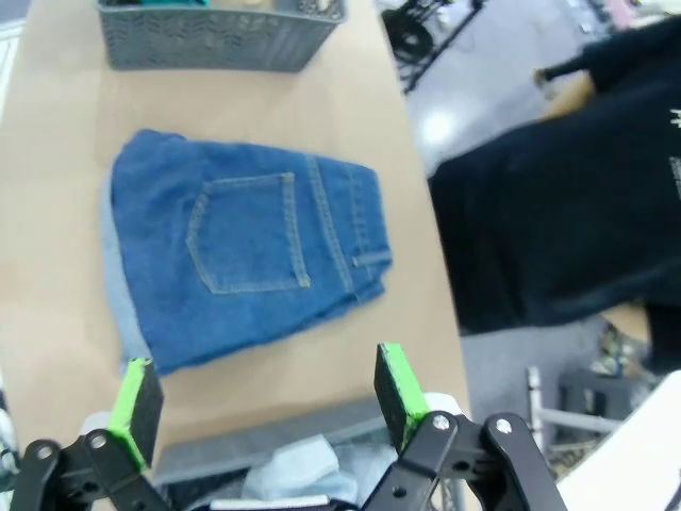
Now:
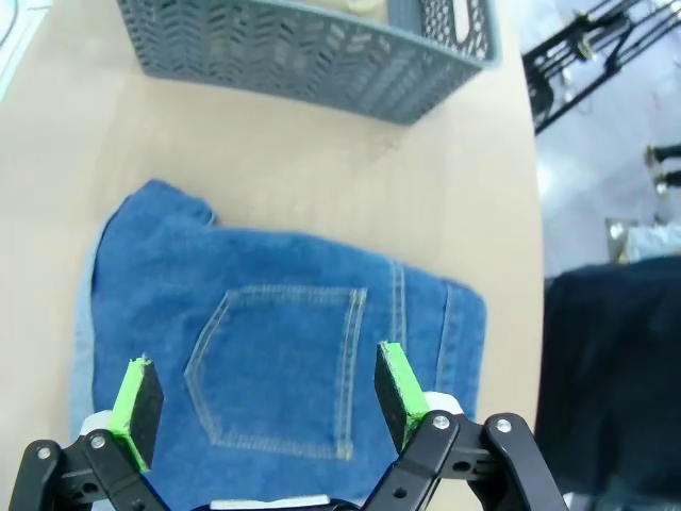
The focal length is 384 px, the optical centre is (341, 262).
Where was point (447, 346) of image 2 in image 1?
[356, 200]
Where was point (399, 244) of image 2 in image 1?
[308, 147]
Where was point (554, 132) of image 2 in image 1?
[438, 71]
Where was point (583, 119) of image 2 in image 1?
[465, 56]
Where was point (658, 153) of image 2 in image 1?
[547, 74]
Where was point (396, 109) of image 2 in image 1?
[287, 62]
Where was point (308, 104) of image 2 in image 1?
[229, 72]
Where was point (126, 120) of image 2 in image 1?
[105, 105]
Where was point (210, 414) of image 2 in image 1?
[207, 273]
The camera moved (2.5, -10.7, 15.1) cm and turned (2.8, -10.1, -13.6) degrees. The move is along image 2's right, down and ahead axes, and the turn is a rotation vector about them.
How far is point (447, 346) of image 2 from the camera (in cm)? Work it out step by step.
Same point in image 1: (356, 200)
Lens distortion: small
With the camera's turn undone = (356, 200) rotated by (-2.8, 10.1, 13.6) degrees = (436, 231)
Parallax in y = 231 - 346 = -115 px
Pixels from centre = 231 - 262 = -31 px
Depth = (focal length * move down - pixels from centre * move ahead) / parallax = (384 * (-10.7) - (-31) * 15.1) / (-115) = (-4108.8 - (-468.1)) / (-115) = -3640.7 / (-115) = 31.7 cm
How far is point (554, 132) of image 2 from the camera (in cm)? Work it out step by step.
Same point in image 1: (438, 71)
Lens distortion: too large to triangulate
Depth by eye ~ 150.0 cm
